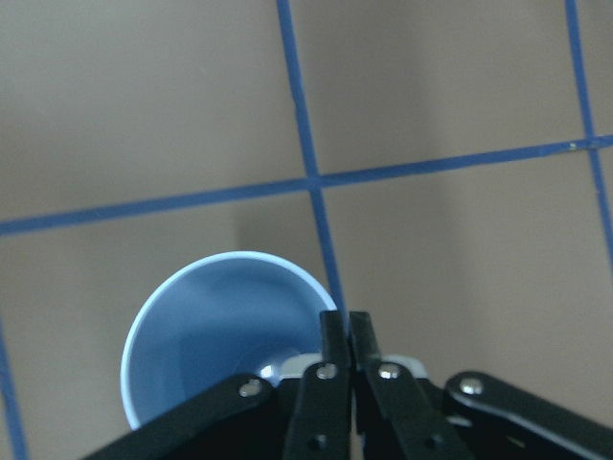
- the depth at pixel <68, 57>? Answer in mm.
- 295 millimetres
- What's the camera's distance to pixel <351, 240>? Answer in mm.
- 339 millimetres
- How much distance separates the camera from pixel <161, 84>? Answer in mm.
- 309 millimetres
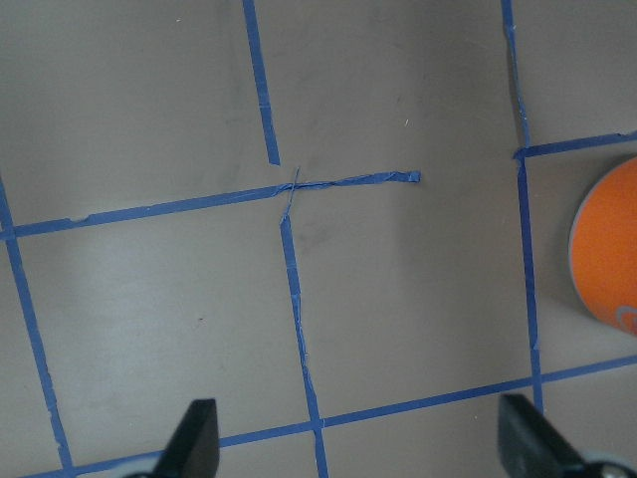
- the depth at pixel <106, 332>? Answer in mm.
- 431 millimetres
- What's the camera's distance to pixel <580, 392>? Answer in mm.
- 490 millimetres
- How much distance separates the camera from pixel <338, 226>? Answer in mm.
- 439 millimetres
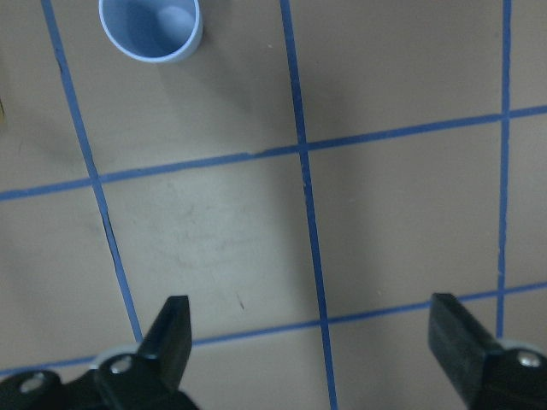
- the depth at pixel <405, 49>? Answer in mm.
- 436 millimetres
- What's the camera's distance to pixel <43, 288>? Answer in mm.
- 483 millimetres
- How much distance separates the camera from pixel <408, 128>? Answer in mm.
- 461 millimetres
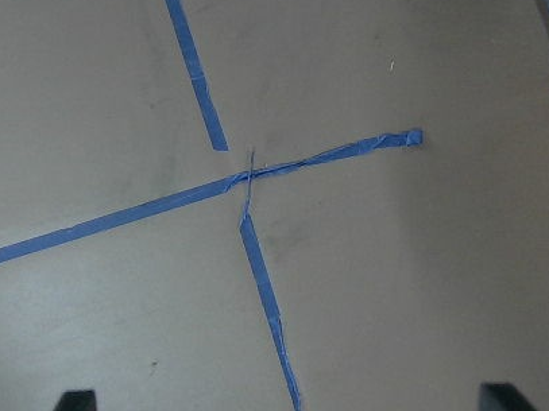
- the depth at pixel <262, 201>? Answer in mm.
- 437 millimetres
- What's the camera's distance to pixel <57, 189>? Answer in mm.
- 429 millimetres
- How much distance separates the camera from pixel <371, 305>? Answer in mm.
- 452 millimetres
